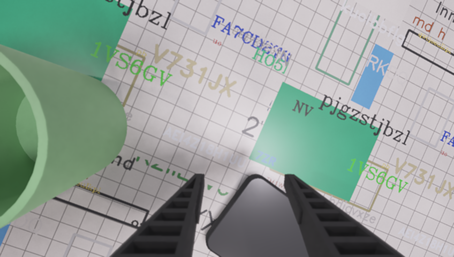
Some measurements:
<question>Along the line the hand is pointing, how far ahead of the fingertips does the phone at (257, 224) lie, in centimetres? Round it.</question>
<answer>3</answer>
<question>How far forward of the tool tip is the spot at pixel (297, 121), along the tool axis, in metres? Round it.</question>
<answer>0.06</answer>
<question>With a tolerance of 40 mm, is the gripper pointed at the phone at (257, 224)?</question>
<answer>Nope</answer>
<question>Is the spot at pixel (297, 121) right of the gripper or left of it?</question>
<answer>right</answer>
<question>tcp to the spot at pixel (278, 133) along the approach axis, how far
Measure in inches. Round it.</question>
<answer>2</answer>
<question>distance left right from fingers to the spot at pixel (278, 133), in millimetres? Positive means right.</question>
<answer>+31</answer>
